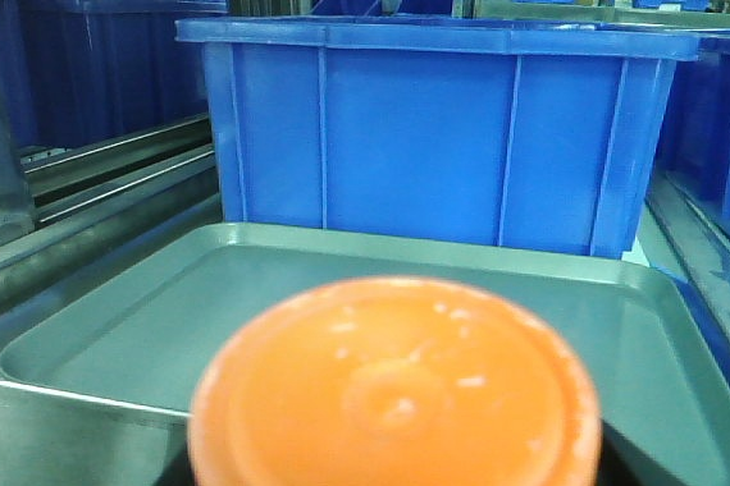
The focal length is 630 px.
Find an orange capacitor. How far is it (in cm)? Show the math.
Pixel: (396, 440)
Edge pixels: (190, 445), (601, 445)
Apparent span = 601 - 190 = 411 px
True span ~ 5.2 cm
Depth = focal length * true span / apparent span = 630 * 5.2 / 411 = 8.0 cm
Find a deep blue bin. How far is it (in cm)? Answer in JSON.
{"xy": [428, 129], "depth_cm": 45.1}
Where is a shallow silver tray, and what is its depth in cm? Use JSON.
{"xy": [132, 331], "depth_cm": 37.1}
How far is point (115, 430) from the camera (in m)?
0.27
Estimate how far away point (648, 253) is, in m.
0.48
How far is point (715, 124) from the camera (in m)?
0.59
